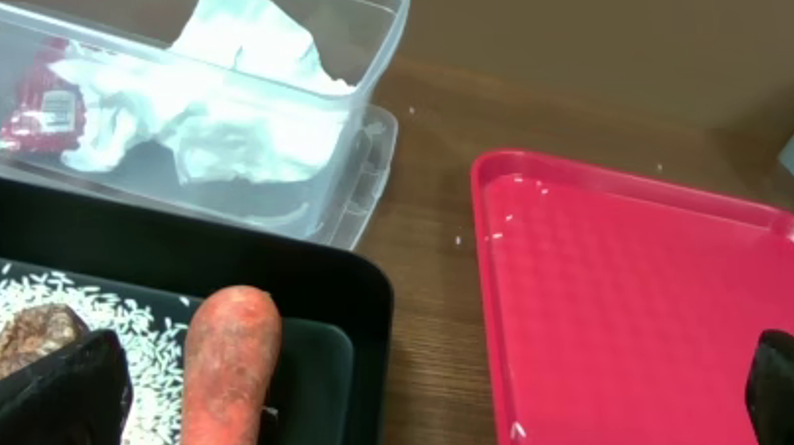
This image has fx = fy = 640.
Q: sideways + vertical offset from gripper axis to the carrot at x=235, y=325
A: left by 8.2 centimetres and down by 10.6 centimetres
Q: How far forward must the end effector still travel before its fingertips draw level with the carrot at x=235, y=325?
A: 12.3 centimetres
